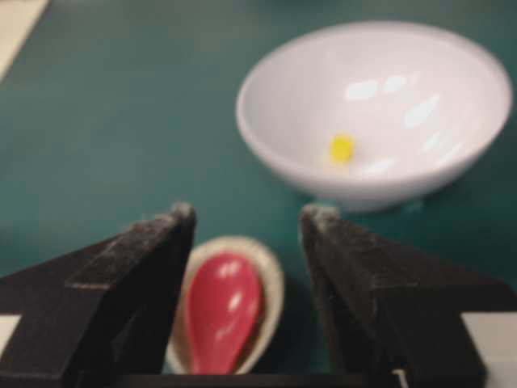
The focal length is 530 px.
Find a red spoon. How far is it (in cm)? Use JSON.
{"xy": [224, 291], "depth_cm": 27.6}
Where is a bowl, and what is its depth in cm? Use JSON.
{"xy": [421, 97], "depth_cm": 35.8}
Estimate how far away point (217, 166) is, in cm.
38.7
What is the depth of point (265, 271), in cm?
28.2
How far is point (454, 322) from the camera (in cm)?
7.8
